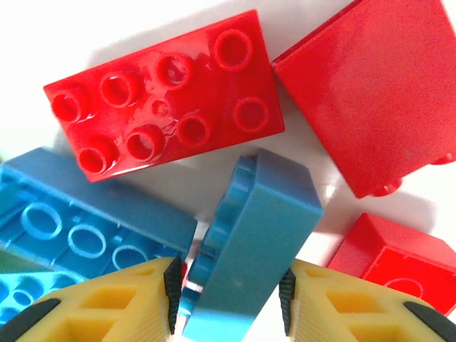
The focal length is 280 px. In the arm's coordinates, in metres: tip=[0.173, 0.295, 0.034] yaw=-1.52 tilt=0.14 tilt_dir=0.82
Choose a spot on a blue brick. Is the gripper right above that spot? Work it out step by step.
Blue brick: pixel (249, 235)
Where the gripper would land: (230, 271)
Offset right in the image ≈ 0.006 m
Offset up in the image ≈ 0.022 m
Image right, in the arm's axes = (cos(yaw), sin(yaw)) = (cos(-1.52), sin(-1.52)) = (0.051, -0.999)
Image up, in the arm's axes = (-sin(yaw), cos(yaw)) = (0.999, 0.051)
Move = offset right × image right + offset up × image up = 0.006 × (0.051, -0.999) + 0.022 × (0.999, 0.051) = (0.022, -0.005) m
New position = tip + move = (0.173, 0.295) + (0.022, -0.005) = (0.195, 0.290) m
Length of the move = √(0.022² + (-0.005)²) = 0.023 m
Lined up (within 0.02 m)? 0.023 ≥ 0.02, so no
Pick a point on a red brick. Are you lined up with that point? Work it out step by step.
Red brick: pixel (164, 107)
Where the gripper would land: (230, 271)
Offset right in the image ≈ -0.019 m
Offset up in the image ≈ 0.054 m
Image right, in the arm's axes = (cos(yaw), sin(yaw)) = (cos(-1.52), sin(-1.52)) = (0.051, -0.999)
Image up, in the arm's axes = (-sin(yaw), cos(yaw)) = (0.999, 0.051)
Move = offset right × image right + offset up × image up = -0.019 × (0.051, -0.999) + 0.054 × (0.999, 0.051) = (0.053, 0.022) m
New position = tip + move = (0.173, 0.295) + (0.053, 0.022) = (0.226, 0.317) m
Length of the move = √(0.053² + 0.022²) = 0.057 m
Lined up (within 0.02 m)? 0.057 ≥ 0.02, so no
